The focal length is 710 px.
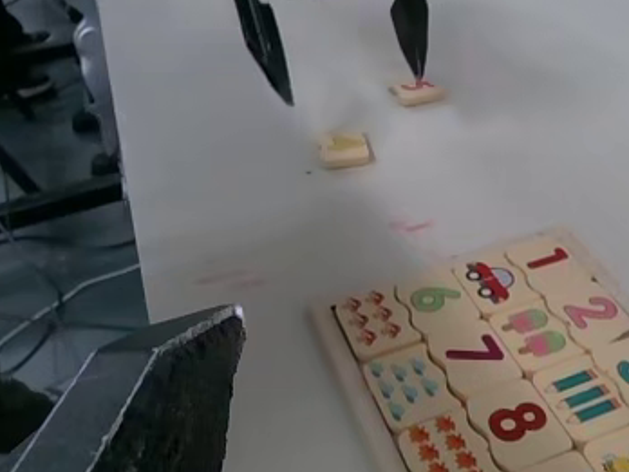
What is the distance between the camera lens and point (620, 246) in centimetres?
32.0

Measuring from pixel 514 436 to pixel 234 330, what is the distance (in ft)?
0.577

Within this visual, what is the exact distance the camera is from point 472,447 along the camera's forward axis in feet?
0.797

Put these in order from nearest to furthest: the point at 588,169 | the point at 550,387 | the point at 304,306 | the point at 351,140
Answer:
the point at 550,387 → the point at 304,306 → the point at 588,169 → the point at 351,140

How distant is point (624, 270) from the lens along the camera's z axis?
1.005 feet

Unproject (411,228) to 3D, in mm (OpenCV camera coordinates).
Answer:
(50, -3, 359)

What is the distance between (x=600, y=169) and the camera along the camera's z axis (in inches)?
14.74

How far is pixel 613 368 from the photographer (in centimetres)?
26.0

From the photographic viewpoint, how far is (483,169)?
0.392 meters

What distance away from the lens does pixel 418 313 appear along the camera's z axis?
304mm

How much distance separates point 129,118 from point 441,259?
0.882ft

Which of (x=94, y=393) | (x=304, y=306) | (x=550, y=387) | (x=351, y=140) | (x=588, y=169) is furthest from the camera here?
(x=351, y=140)

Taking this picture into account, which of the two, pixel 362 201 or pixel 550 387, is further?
pixel 362 201

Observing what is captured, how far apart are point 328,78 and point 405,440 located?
0.320 m

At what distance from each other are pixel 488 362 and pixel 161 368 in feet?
0.716

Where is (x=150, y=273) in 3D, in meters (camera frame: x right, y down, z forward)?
(-0.079, 0.020, 0.366)

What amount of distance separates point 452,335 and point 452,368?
0.71 inches

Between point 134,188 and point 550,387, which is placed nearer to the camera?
point 550,387

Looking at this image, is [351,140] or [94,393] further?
[351,140]

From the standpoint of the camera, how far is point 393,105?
0.466 metres

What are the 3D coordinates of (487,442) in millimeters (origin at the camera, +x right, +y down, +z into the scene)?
(62, 74, 246)

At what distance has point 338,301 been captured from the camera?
0.323 meters

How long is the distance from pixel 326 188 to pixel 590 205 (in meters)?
0.143
